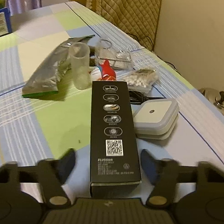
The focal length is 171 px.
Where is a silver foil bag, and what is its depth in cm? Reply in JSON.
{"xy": [51, 69], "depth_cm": 26.5}
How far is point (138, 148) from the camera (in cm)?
23.9
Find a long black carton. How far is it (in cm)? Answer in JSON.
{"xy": [113, 125], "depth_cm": 16.4}
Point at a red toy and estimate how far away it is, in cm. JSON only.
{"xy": [107, 71], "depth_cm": 27.6}
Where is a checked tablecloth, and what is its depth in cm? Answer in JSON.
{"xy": [10, 103], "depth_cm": 27.2}
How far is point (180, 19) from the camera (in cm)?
73.2
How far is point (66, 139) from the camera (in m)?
0.240
